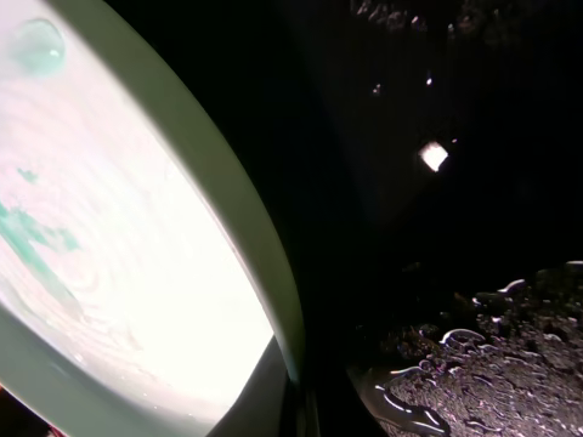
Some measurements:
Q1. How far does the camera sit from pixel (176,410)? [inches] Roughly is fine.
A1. 6 in

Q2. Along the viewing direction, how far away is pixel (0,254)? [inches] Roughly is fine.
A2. 6 in

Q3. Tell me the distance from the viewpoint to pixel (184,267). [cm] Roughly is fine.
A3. 12 cm

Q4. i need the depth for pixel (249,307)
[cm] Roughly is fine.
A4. 11 cm

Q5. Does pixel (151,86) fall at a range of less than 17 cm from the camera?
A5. yes

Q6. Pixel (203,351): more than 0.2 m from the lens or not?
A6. no

